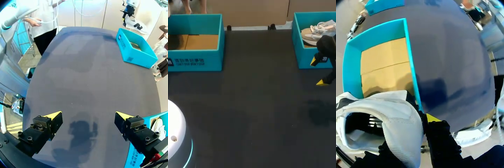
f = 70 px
**Question:** Need the farther of the spot at pixel column 459, row 139 and the spot at pixel column 418, row 54 from the camera. Answer in a sentence.
**Answer:** Of the pair the spot at pixel column 459, row 139 and the spot at pixel column 418, row 54, the one farther out is the spot at pixel column 459, row 139.

**Question:** Need the farther of the spot at pixel column 377, row 91 and the spot at pixel column 473, row 34 from the camera. Answer in a sentence.
**Answer:** Of the pair the spot at pixel column 377, row 91 and the spot at pixel column 473, row 34, the one farther out is the spot at pixel column 473, row 34.

**Question:** Check whether the distance from the camera to the spot at pixel column 454, row 46 is below 0.82 m.
**Answer:** Yep.

**Question:** I'd like the distance from the camera to the spot at pixel column 455, row 31. In m, please. Answer in a sentence.
**Answer:** The spot at pixel column 455, row 31 sits 0.361 m from the camera.

